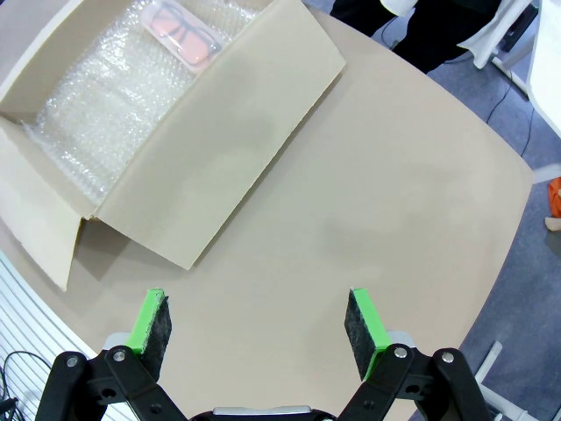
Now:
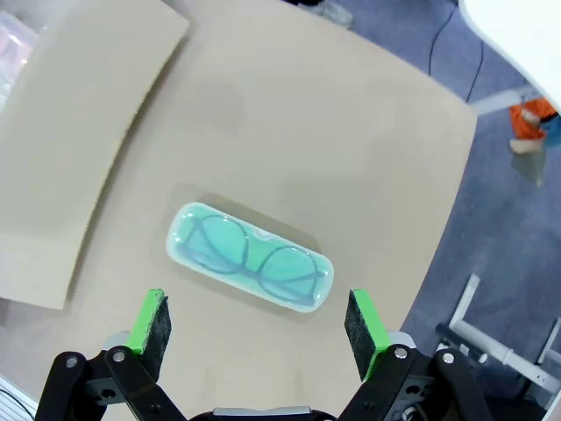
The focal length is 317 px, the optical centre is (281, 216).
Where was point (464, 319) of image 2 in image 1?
[482, 384]
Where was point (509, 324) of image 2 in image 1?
[522, 395]
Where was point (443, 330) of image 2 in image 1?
hidden
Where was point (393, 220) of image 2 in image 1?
[471, 244]
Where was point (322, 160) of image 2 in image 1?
[428, 188]
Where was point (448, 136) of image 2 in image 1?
[513, 187]
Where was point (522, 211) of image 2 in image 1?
[549, 287]
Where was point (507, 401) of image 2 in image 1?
out of view
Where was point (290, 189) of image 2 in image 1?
[404, 206]
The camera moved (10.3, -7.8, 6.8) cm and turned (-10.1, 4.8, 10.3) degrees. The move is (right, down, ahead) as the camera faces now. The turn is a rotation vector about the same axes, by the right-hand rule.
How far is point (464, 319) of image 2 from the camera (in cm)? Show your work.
Match in image 1: (482, 384)
Lens distortion: too large to triangulate
Estimated depth ≈ 127.5 cm
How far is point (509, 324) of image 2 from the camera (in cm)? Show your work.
Match in image 1: (522, 395)
Lens distortion: too large to triangulate
Estimated depth ≈ 131.7 cm
